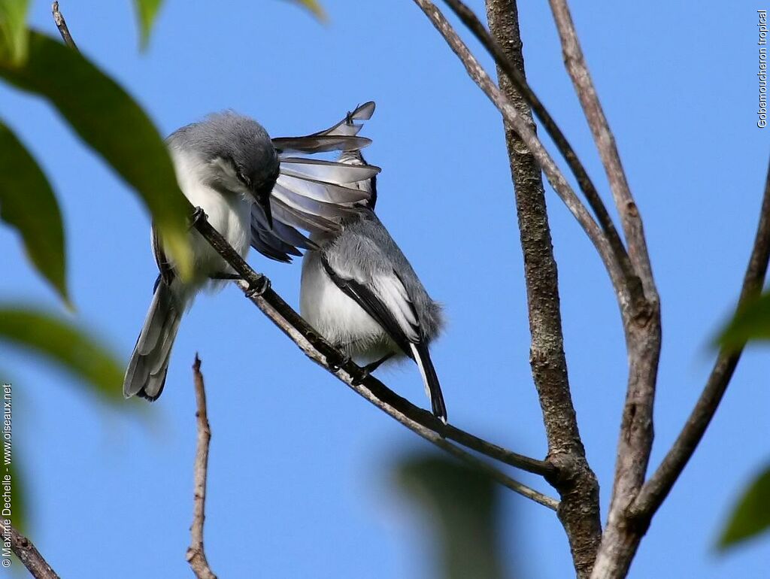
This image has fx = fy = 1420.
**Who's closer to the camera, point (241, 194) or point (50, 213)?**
Point (50, 213).

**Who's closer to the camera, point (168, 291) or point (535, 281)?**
Point (535, 281).

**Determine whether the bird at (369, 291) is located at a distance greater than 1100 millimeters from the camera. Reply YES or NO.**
NO.

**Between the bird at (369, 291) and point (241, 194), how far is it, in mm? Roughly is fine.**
57 millimeters.

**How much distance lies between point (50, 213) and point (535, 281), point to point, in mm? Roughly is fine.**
168 millimeters.

